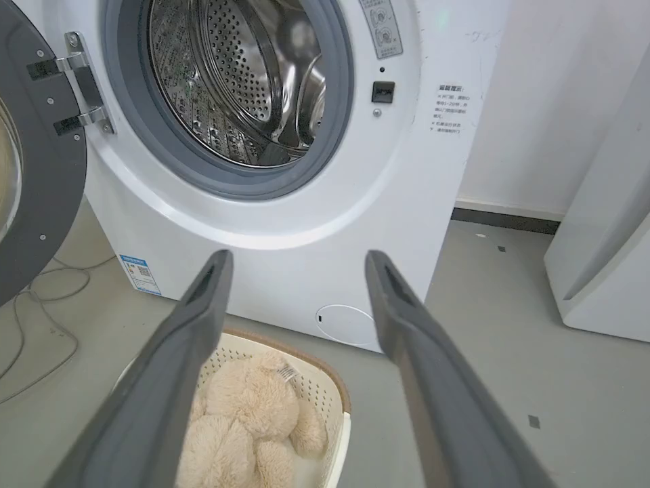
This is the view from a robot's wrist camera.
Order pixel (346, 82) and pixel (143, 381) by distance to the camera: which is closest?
Pixel (143, 381)
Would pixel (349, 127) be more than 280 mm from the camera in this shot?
Yes
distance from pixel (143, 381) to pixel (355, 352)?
637 mm
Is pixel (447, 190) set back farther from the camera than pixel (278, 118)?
No
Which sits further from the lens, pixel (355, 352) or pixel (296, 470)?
Pixel (355, 352)
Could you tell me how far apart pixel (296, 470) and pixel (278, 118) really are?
725 mm
